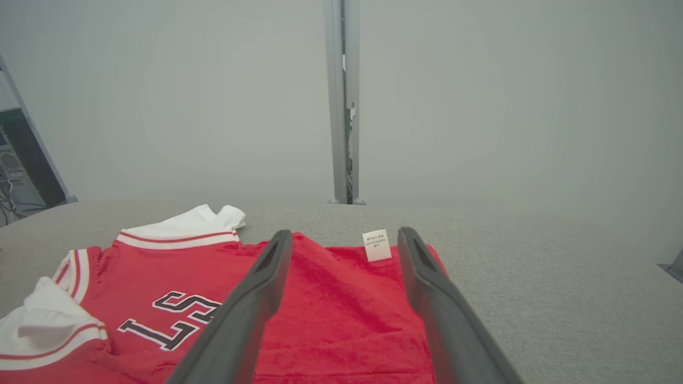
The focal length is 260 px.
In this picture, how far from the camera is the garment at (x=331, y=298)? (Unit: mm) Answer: About 237 mm
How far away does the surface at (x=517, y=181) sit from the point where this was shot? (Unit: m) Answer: About 0.63 m
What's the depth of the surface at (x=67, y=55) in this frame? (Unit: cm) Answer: About 65 cm
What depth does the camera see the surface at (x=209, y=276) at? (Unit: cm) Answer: About 27 cm
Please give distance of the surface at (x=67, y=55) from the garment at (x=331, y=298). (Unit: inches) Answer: About 38 in
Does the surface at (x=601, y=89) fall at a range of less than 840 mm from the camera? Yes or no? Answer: Yes
